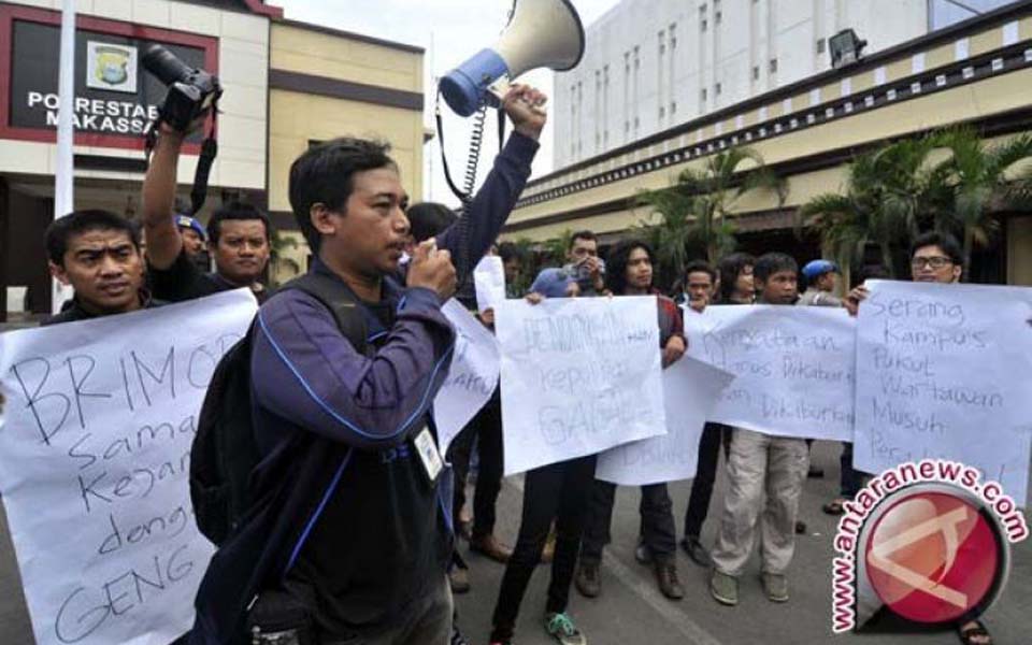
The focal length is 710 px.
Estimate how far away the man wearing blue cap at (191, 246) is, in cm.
310.7
